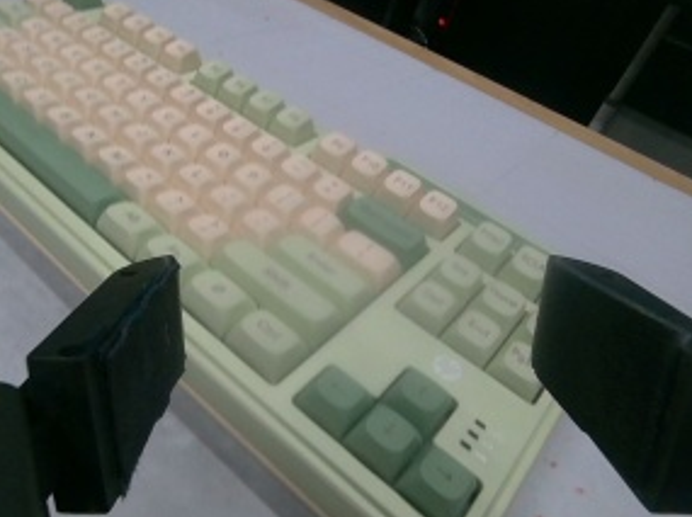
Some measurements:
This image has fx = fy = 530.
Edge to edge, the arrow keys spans 0.017 m.
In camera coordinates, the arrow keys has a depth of 0.149 m.
